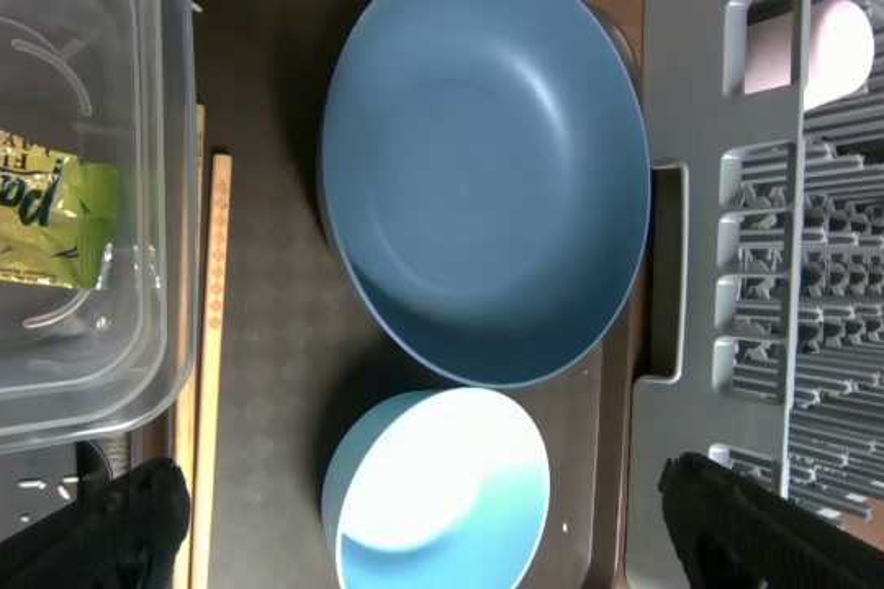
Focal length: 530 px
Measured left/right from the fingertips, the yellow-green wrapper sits 0.129m to the left.
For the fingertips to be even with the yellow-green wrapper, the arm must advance 0.088m.
